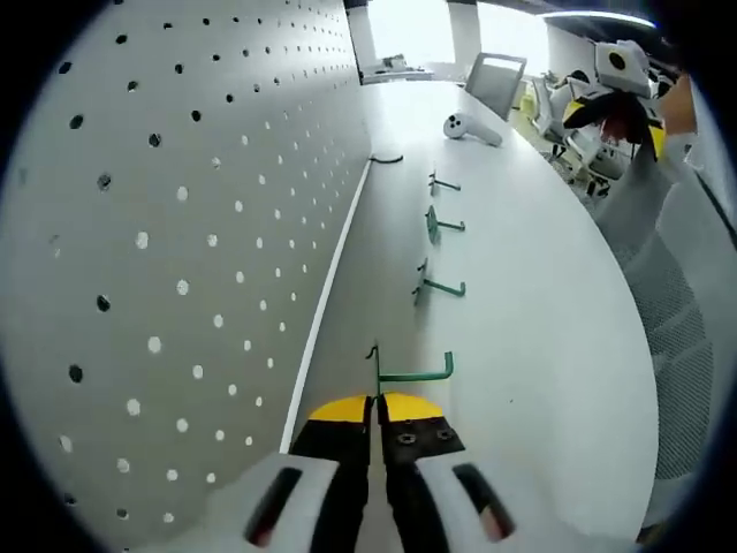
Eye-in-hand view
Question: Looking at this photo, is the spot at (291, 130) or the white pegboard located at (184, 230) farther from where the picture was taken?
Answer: The spot at (291, 130).

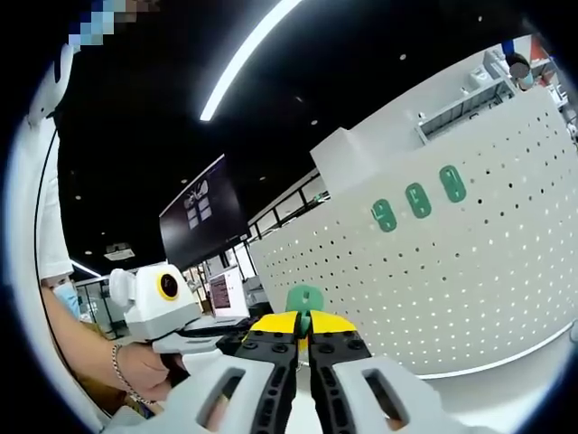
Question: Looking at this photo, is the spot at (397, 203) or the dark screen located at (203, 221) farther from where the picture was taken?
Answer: The dark screen located at (203, 221).

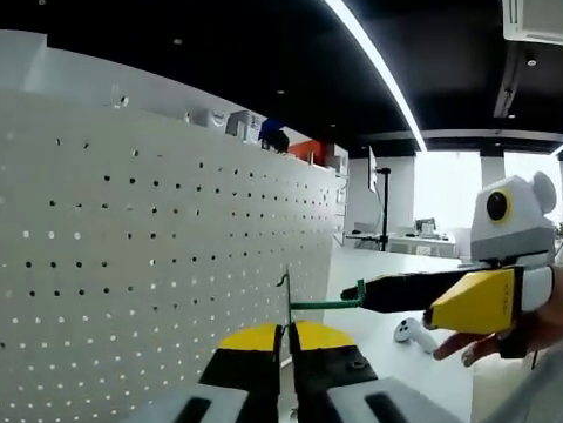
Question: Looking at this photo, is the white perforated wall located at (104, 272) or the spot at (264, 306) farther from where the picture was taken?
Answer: The spot at (264, 306).

